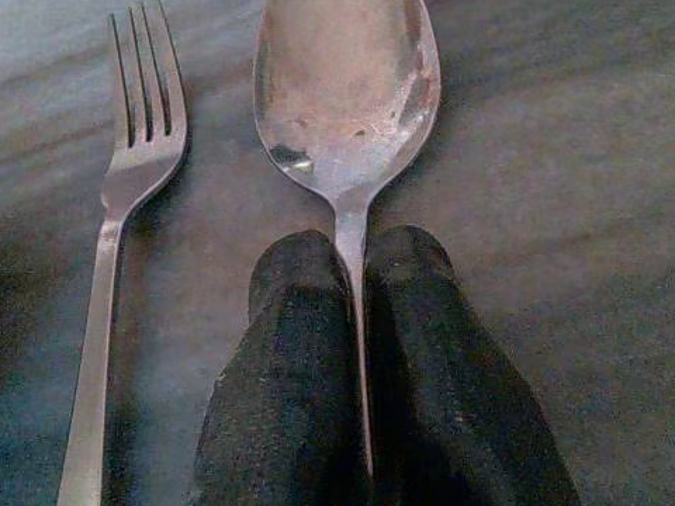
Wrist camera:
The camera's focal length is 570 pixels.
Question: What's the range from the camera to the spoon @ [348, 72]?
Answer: The spoon @ [348, 72] sits 118 mm from the camera.

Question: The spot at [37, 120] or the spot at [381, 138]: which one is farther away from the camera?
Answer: Between the spot at [381, 138] and the spot at [37, 120], the one that lies farther from the camera is the spot at [37, 120].

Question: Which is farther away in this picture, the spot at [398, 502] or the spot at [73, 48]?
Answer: Between the spot at [398, 502] and the spot at [73, 48], the object deeper in the scene is the spot at [73, 48].

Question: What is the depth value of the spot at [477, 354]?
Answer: The spot at [477, 354] is at a depth of 73 mm.

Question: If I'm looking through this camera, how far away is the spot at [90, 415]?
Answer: The spot at [90, 415] has a depth from the camera of 99 mm.

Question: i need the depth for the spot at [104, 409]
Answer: The distance between the lens and the spot at [104, 409] is 99 mm.

